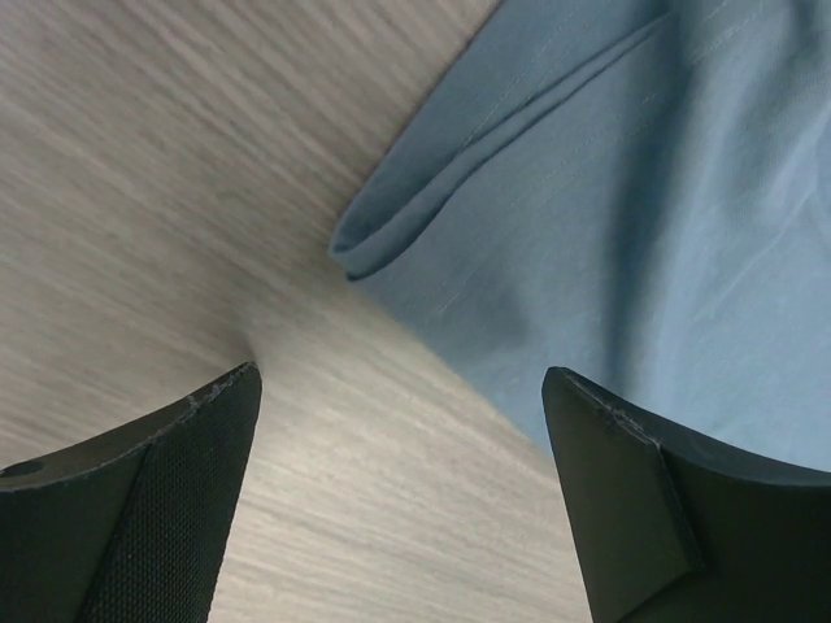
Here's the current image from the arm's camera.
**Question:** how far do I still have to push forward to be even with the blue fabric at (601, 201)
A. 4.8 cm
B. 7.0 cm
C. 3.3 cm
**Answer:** A

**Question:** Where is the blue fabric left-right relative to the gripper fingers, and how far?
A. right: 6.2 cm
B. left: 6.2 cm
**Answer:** A

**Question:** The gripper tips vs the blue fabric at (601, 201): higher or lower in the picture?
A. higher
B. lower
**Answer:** B

